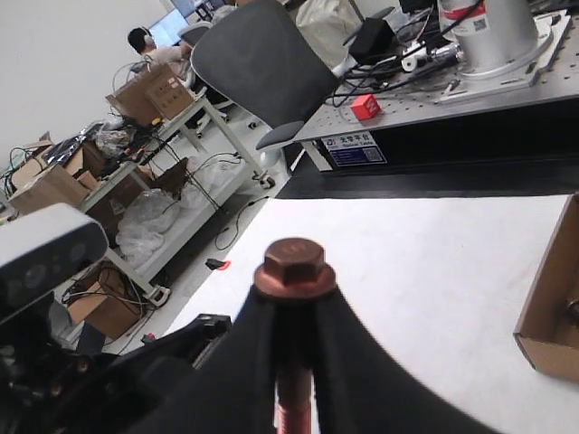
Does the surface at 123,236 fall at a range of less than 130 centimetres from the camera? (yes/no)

No

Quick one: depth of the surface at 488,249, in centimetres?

45.5 centimetres

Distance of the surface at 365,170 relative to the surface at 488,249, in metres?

0.287 metres

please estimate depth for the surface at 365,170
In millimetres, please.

713 millimetres

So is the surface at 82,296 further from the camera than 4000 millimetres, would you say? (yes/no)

No

